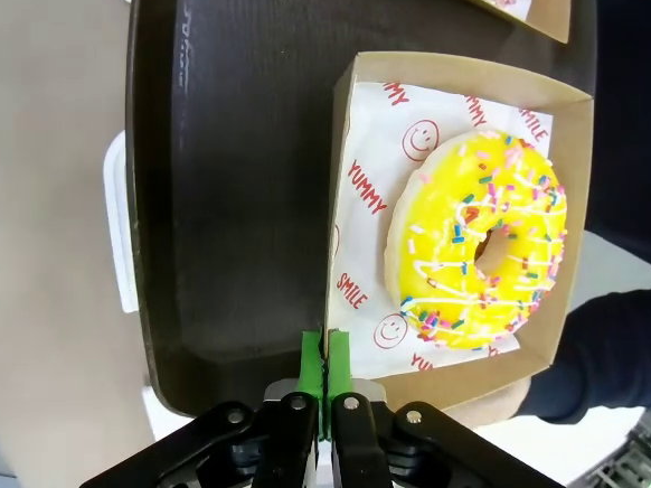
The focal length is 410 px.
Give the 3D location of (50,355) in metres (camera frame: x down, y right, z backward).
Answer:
(0.127, -0.312, -0.376)

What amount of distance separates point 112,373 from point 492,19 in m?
0.49

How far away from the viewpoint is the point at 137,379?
1.378ft

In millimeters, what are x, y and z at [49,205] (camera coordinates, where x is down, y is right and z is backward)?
(-38, -269, -332)

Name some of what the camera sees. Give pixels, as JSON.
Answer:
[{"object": "yellow donut", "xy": [486, 250]}, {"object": "tray", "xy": [228, 193]}]

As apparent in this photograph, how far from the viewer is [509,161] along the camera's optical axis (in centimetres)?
17.1

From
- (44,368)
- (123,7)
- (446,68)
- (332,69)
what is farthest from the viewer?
(44,368)

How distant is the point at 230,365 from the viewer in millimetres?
207

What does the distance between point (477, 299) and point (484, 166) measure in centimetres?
6.5

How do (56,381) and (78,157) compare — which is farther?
(56,381)

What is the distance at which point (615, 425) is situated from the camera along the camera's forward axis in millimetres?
1129

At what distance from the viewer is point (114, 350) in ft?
1.31

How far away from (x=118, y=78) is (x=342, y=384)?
34.2cm

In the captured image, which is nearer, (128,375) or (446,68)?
(446,68)

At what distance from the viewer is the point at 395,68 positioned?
0.515 feet

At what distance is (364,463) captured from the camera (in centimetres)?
8.1

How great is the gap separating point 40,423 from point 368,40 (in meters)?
0.55

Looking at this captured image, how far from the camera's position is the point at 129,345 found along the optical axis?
0.41 meters
